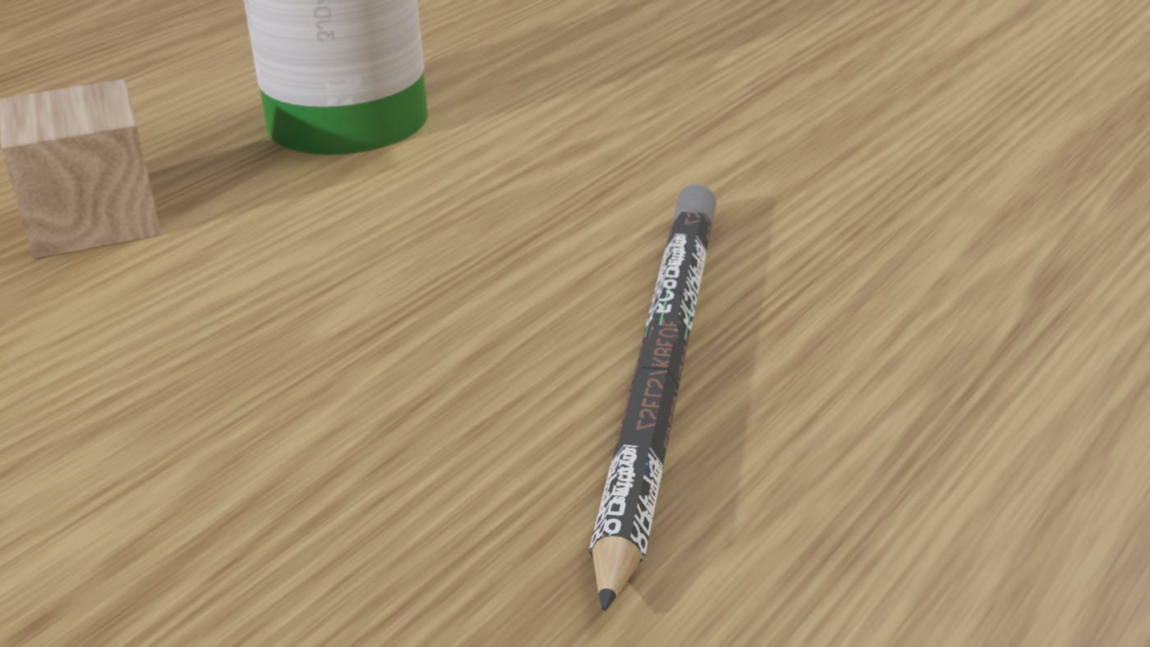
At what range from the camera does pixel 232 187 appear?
1.215 ft

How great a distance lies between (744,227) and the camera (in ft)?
1.123

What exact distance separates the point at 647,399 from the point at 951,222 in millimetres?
117

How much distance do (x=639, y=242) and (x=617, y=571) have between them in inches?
4.94

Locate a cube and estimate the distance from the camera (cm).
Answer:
[77, 168], 33.2 cm

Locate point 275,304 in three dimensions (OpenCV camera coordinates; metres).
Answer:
(-0.070, -0.005, 0.318)

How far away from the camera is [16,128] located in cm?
33.1

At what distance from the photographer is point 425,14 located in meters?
0.480

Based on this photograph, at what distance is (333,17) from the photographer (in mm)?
364

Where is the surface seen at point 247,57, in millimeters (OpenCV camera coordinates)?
(-109, -88, 450)

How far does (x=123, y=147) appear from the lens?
13.12 inches

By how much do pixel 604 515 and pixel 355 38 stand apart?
182 mm

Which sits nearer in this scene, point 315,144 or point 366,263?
point 366,263

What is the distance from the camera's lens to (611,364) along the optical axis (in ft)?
0.961

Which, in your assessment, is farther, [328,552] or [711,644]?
[328,552]

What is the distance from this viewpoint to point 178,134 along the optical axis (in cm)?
40.1

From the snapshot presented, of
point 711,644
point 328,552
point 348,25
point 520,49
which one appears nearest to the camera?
point 711,644

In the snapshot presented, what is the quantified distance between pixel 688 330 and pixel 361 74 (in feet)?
0.445
